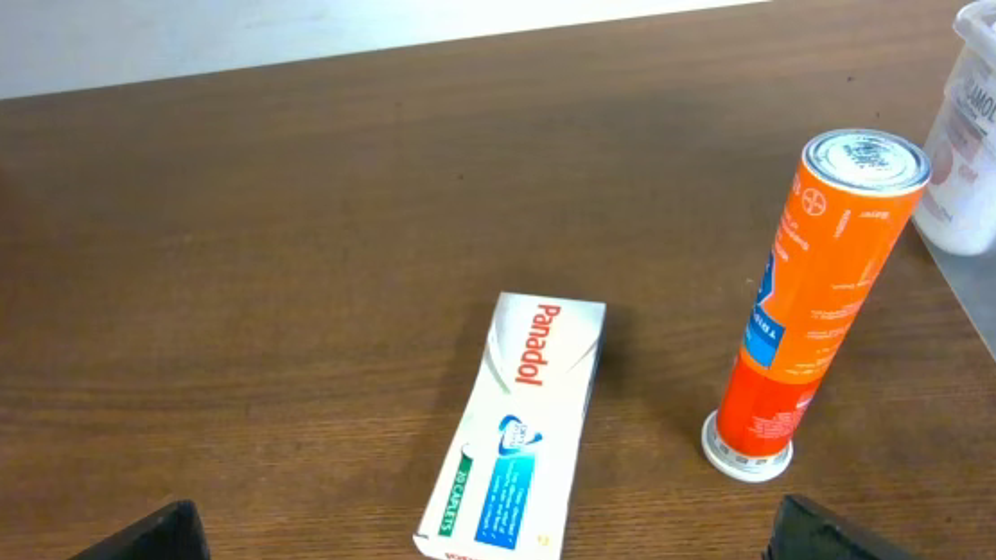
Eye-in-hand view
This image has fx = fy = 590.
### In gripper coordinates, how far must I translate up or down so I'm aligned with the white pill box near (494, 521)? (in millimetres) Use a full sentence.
The gripper's vertical error to the white pill box near (494, 521), expressed in its own frame, is 79 millimetres down.

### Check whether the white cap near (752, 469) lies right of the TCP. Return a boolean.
true

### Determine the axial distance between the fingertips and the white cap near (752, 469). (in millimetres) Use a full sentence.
The axial distance from the jaws to the white cap near (752, 469) is 109 millimetres.

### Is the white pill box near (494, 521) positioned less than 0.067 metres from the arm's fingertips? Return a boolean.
false

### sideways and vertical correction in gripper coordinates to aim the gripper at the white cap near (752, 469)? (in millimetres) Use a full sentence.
The in-plane displacement from the gripper axis to the white cap near (752, 469) amounts to 102 millimetres right and 79 millimetres down.

